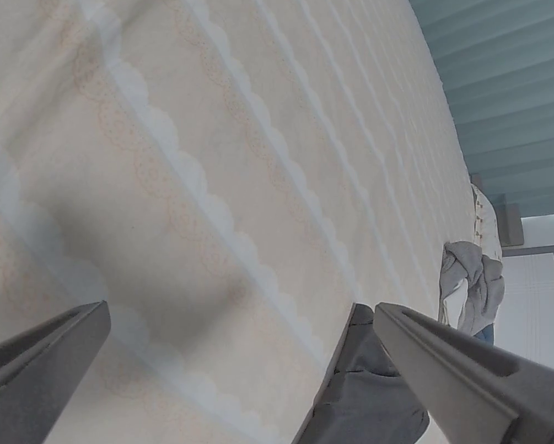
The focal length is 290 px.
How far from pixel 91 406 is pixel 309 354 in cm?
16.3

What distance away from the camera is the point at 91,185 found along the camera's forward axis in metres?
0.109

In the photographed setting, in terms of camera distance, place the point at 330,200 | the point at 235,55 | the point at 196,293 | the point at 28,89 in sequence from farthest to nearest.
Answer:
the point at 330,200
the point at 235,55
the point at 196,293
the point at 28,89

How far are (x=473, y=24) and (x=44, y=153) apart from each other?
1.698 metres

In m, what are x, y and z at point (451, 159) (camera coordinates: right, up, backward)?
(0.593, 0.190, -0.884)

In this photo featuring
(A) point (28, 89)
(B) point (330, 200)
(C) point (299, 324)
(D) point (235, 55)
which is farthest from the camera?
(B) point (330, 200)

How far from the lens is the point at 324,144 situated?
25.5 cm

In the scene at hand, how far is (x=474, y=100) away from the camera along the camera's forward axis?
129.7cm

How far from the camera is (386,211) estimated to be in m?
0.357

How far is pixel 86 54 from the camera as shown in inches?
3.96

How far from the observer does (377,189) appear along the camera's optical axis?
338 millimetres

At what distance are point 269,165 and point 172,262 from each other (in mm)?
97

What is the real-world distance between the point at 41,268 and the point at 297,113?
206 mm

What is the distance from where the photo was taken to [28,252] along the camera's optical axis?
0.089m

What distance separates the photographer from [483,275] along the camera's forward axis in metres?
0.608

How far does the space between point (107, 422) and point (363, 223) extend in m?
0.272

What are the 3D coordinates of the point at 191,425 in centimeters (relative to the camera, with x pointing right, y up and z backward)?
(-4.4, -11.7, -14.3)

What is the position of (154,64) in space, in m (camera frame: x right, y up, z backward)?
(-0.065, 0.084, -0.130)

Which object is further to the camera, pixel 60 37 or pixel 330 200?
pixel 330 200

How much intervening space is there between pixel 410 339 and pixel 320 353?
0.175 metres

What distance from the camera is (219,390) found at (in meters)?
0.159

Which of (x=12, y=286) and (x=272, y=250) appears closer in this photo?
(x=12, y=286)

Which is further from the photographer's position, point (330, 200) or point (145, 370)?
point (330, 200)
